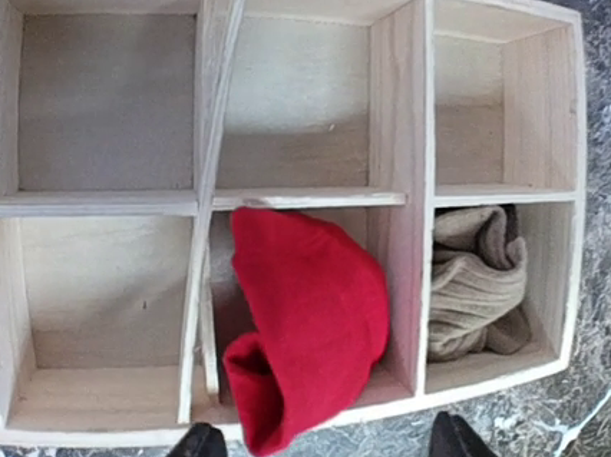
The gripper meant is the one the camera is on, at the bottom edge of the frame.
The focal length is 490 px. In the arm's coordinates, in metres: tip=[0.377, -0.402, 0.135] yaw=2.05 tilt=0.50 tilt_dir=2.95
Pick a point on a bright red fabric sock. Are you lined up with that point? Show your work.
Bright red fabric sock: pixel (316, 291)
Spot straight below the gripper: (286, 377)
Error right in the picture ~ 0.015 m
Error up in the picture ~ 0.018 m
Picture right, in the arm's axes = (cos(yaw), sin(yaw)) = (cos(2.05), sin(2.05)) = (-0.461, 0.887)
Picture up, in the arm's axes = (-sin(yaw), cos(yaw)) = (-0.887, -0.461)
Move = error right * picture right + error up * picture up = 0.015 * (-0.461, 0.887) + 0.018 * (-0.887, -0.461) = (-0.023, 0.005) m
Target = tip + move = (0.377, -0.402) + (-0.023, 0.005) = (0.354, -0.397) m
Length of the move = sqrt((-0.023)**2 + 0.005**2) = 0.024 m
Lined up (within 0.02 m)? 0.024 >= 0.02, so no
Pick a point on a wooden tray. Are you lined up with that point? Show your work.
Wooden tray: pixel (79, 109)
Spot straight below the gripper: (286, 377)
Error right in the picture ~ -0.061 m
Error up in the picture ~ 0.080 m
Picture right, in the arm's axes = (cos(yaw), sin(yaw)) = (cos(2.05), sin(2.05)) = (-0.461, 0.887)
Picture up, in the arm's axes = (-sin(yaw), cos(yaw)) = (-0.887, -0.461)
Move = error right * picture right + error up * picture up = -0.061 * (-0.461, 0.887) + 0.080 * (-0.887, -0.461) = (-0.043, -0.091) m
Target = tip + move = (0.377, -0.402) + (-0.043, -0.091) = (0.334, -0.493) m
Length of the move = sqrt((-0.043)**2 + (-0.091)**2) = 0.101 m
Lined up (within 0.02 m)? 0.101 >= 0.02, so no
